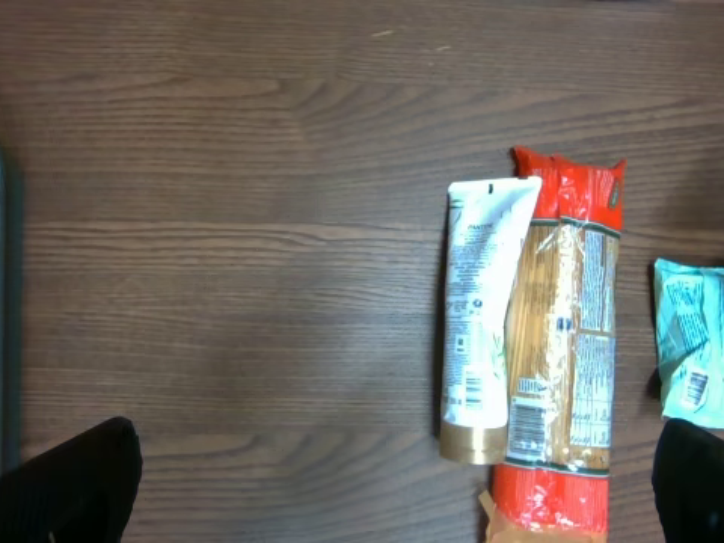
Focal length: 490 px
(1) Relative to where the hand is now, is the tube at 492,204 left or right?
Solution: right
(2) Quick check: fingertips to the tube at 492,204, along the approach axis, how far?
Solution: 28.7 cm
